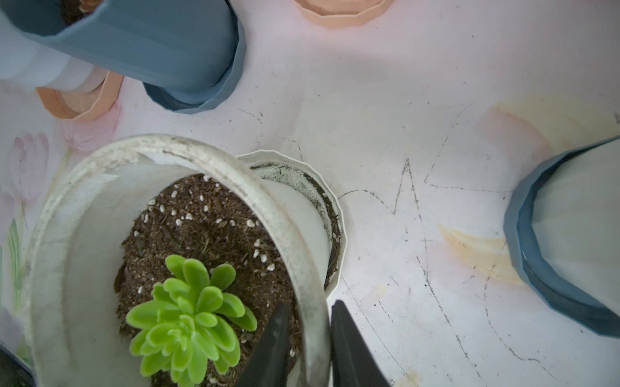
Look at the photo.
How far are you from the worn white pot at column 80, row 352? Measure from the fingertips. 14.4 cm
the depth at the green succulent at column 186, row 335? 10.9 cm
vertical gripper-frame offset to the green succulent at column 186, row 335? down 2.2 cm
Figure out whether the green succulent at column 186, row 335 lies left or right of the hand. left
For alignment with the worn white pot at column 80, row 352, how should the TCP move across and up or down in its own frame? left 13.5 cm; down 5.0 cm
